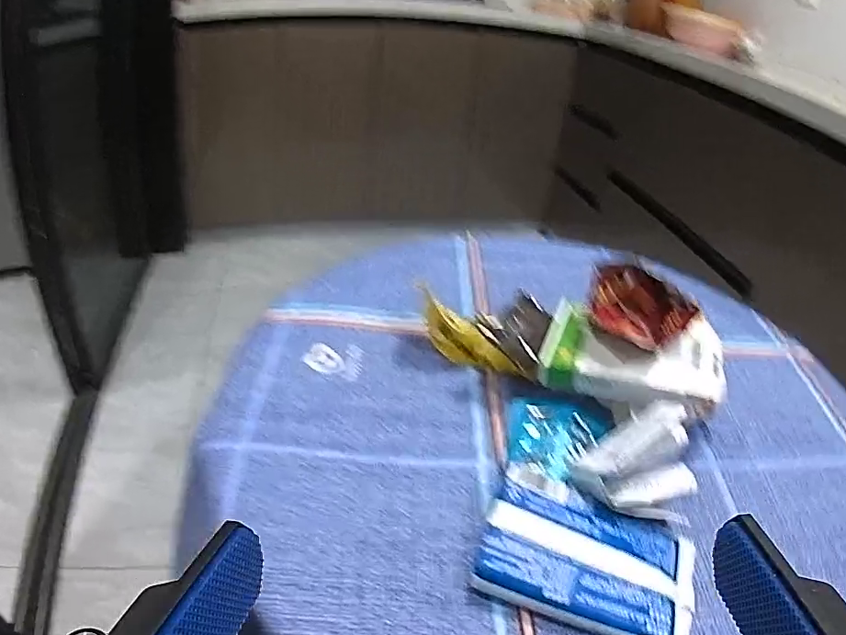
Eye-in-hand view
1. Which object has less sideways clearance from the picture's right border, the yellow wrapper or the red packet at column 641, row 303?
The red packet.
2. To pan the camera from the yellow wrapper toward the red packet at column 641, row 303, which way should it turn, left or right?
Right.
3. In OpenGL-style texture coordinates with v = 0 at the bottom of the image, which has the smaller v, the yellow wrapper or the teal packet at column 549, row 432?
The teal packet.
